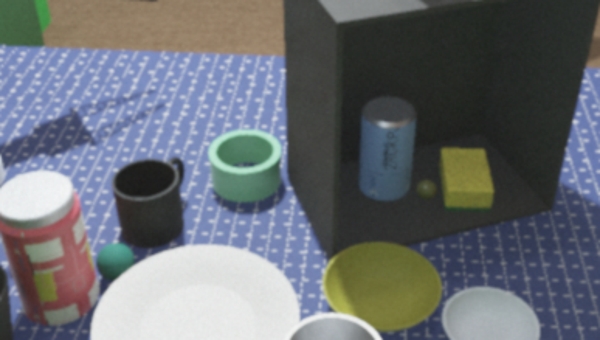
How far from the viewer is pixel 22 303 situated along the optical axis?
0.85 metres

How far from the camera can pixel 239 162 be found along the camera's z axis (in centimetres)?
108.3

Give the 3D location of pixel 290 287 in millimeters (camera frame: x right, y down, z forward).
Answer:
(-10, 129, 870)

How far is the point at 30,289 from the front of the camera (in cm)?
82.1

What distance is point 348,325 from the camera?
28.40 inches

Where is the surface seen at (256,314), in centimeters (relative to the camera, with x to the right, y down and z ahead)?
(-4.7, 15.7, 86.3)

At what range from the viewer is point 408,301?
0.88 m

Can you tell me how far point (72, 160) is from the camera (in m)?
1.09

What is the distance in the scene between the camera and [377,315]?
2.823 feet

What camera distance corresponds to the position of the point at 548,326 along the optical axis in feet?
2.79

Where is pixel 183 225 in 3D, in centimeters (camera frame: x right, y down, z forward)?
(-14.4, 6.9, 98.0)

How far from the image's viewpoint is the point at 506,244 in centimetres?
95.2
